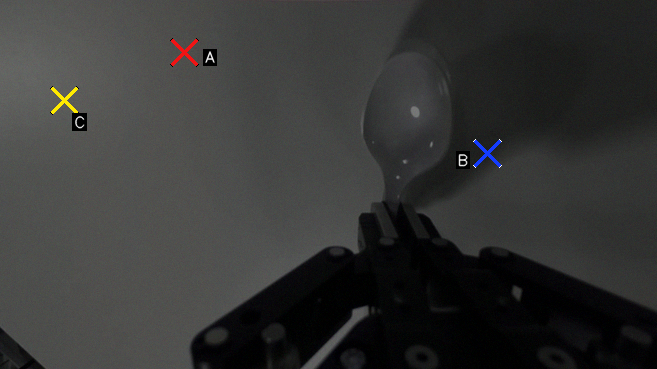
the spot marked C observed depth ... 244 mm.
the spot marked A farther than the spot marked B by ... 39 mm.
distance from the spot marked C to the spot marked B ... 271 mm.
